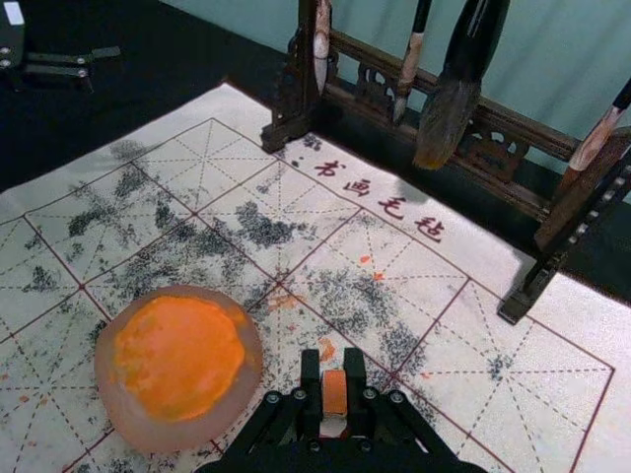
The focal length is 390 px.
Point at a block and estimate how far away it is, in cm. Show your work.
Position in the image: (333, 391)
Edges: (334, 370), (334, 416)
Size in the image = 416 − 370 = 46 px
True size ≈ 1.7 cm
Depth = focal length × true size ÷ size in the image = 390 × 1.7 ÷ 46 = 14.4 cm
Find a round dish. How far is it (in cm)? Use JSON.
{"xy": [253, 368], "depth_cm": 22.7}
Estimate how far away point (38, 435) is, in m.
0.215
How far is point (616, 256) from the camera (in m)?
0.297
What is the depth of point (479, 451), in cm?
21.1
